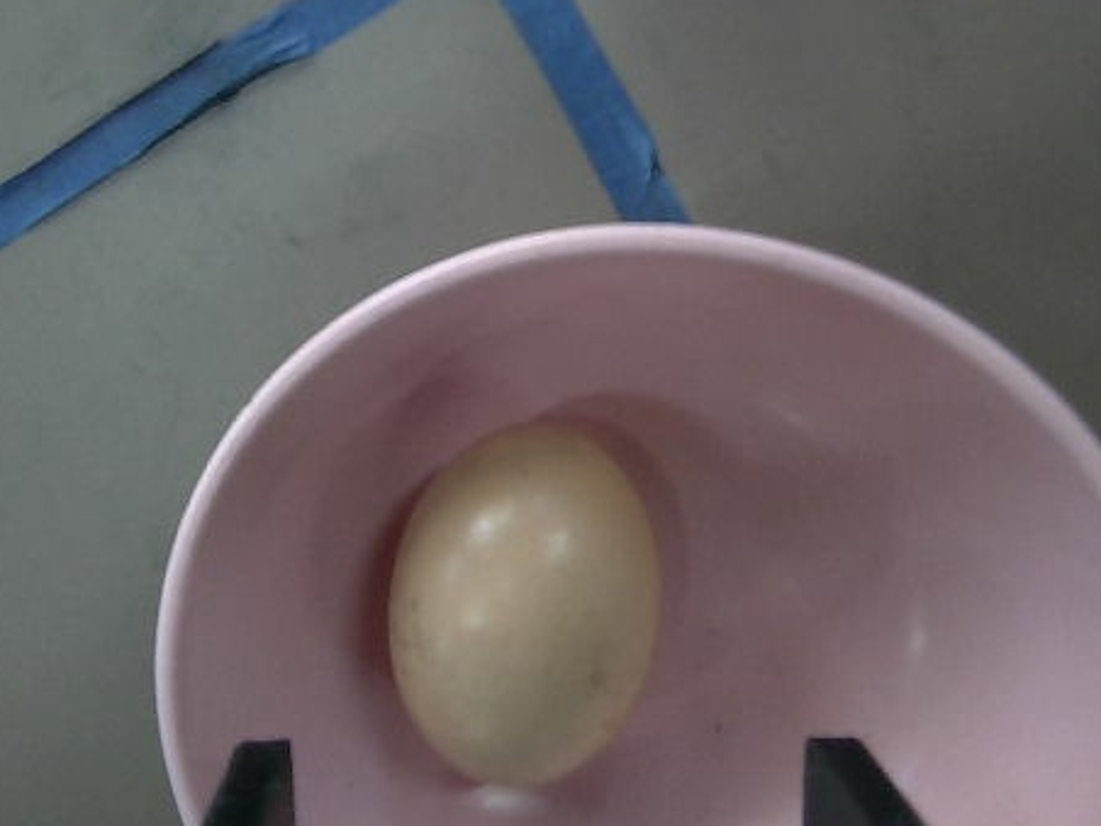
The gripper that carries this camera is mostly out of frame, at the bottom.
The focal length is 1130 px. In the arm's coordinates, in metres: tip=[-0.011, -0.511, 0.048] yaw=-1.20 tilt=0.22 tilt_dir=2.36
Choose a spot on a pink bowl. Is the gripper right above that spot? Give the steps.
Pink bowl: pixel (919, 566)
Spot straight below the gripper: (554, 750)
Error right in the image ≈ 0.054 m
Error up in the image ≈ 0.027 m
Image right, in the arm's axes = (cos(yaw), sin(yaw)) = (cos(-1.20), sin(-1.20)) = (0.362, -0.932)
Image up, in the arm's axes = (-sin(yaw), cos(yaw)) = (0.932, 0.362)
Move = error right * image right + error up * image up = 0.054 * (0.362, -0.932) + 0.027 * (0.932, 0.362) = (0.045, -0.041) m
New position = tip + move = (-0.011, -0.511) + (0.045, -0.041) = (0.034, -0.552) m
Distance to move = sqrt(0.045^2 + (-0.041)^2) = 0.061 m
Lined up (within 0.02 m)? 0.061 >= 0.02, so no
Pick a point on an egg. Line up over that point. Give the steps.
Egg: pixel (524, 578)
Spot straight below the gripper: (554, 750)
Error right in the image ≈ -0.005 m
Error up in the image ≈ 0.027 m
Image right, in the arm's axes = (cos(yaw), sin(yaw)) = (cos(-1.20), sin(-1.20)) = (0.362, -0.932)
Image up, in the arm's axes = (-sin(yaw), cos(yaw)) = (0.932, 0.362)
Move = error right * image right + error up * image up = -0.005 * (0.362, -0.932) + 0.027 * (0.932, 0.362) = (0.023, 0.014) m
New position = tip + move = (-0.011, -0.511) + (0.023, 0.014) = (0.012, -0.497) m
Distance to move = sqrt(0.023^2 + 0.014^2) = 0.027 m
Lined up before moving (within 0.02 m)? 0.027 >= 0.02, so no
